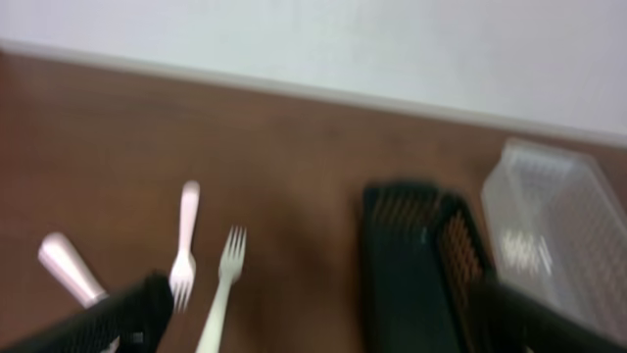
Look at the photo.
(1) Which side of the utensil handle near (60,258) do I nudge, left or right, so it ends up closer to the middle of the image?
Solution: left
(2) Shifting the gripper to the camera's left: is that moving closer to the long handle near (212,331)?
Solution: yes
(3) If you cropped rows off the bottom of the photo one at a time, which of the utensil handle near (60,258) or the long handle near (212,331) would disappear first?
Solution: the long handle
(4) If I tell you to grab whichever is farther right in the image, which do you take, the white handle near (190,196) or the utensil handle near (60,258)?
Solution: the white handle
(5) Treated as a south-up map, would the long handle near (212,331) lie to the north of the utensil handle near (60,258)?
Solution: yes
